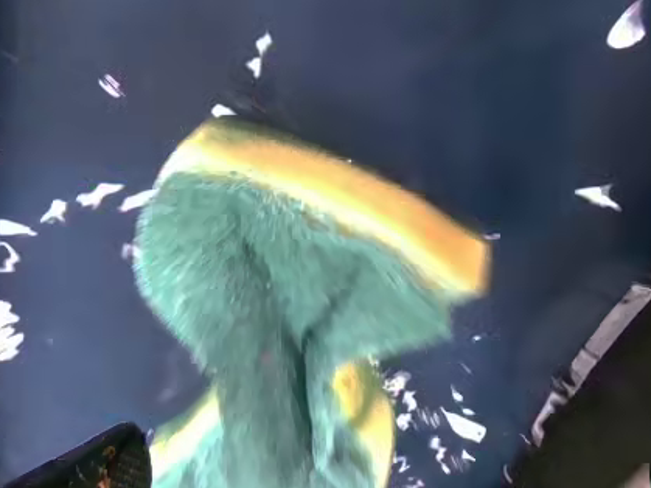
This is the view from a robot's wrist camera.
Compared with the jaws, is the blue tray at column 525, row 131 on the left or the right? right
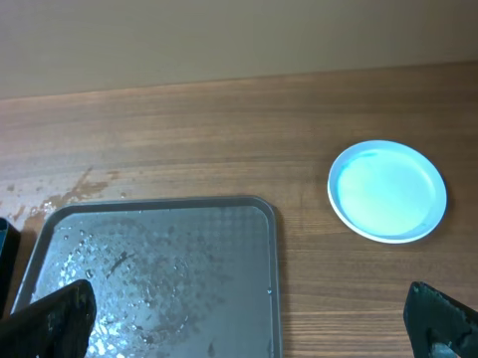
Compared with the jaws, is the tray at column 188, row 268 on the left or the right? left
